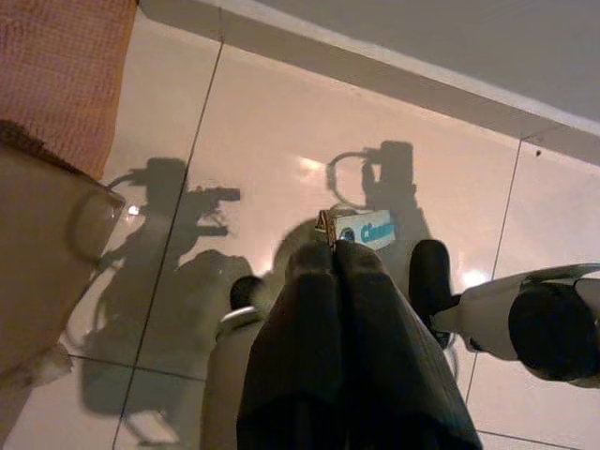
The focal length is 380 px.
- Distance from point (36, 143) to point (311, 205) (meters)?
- 0.43 m.
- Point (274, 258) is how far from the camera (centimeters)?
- 64 cm.
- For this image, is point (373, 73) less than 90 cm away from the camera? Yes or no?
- Yes.
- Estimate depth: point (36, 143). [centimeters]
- 56 cm.
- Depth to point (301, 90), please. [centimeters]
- 65 cm.
